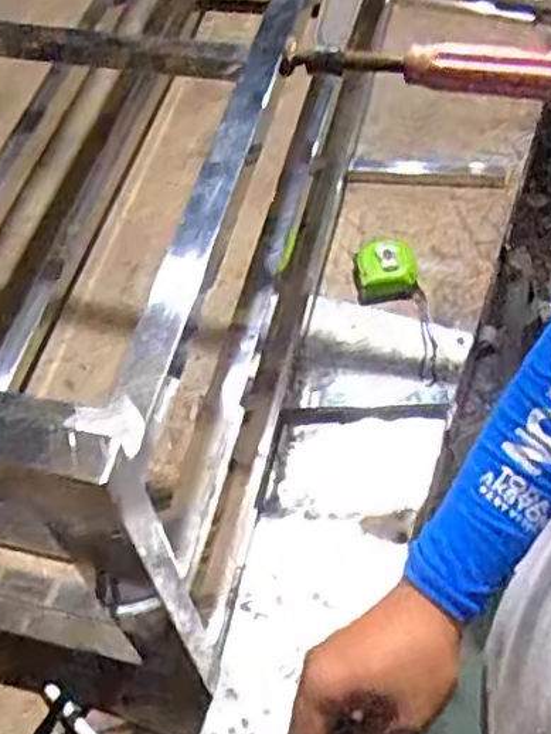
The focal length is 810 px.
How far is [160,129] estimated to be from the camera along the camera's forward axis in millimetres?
1047

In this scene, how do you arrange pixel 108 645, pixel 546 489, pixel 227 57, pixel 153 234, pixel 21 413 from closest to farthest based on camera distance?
pixel 21 413
pixel 546 489
pixel 227 57
pixel 108 645
pixel 153 234

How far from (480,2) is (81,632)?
104.4cm

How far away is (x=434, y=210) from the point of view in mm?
981

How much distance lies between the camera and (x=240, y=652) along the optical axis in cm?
69.4

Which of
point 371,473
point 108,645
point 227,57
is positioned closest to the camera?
point 227,57

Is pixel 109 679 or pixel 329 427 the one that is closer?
pixel 109 679

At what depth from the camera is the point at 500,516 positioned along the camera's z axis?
1.654ft

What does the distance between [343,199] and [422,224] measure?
99 mm

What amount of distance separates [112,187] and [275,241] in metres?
0.40

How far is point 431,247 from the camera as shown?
37.16 inches

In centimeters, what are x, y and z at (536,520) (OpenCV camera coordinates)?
(15.6, 9.2, 49.8)

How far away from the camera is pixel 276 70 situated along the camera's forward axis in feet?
1.80

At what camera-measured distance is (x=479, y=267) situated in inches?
36.29

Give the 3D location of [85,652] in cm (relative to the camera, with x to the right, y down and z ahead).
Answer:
(-15.5, 23.3, 66.3)

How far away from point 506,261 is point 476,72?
465mm

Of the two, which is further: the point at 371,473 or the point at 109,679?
the point at 371,473

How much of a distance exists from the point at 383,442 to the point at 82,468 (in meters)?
0.50

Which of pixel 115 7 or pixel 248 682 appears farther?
pixel 115 7

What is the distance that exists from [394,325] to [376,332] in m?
0.02

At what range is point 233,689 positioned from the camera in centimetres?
67.8

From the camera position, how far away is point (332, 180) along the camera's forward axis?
3.265 feet

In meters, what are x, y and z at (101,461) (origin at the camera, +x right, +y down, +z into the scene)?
(-0.076, 0.041, 0.350)
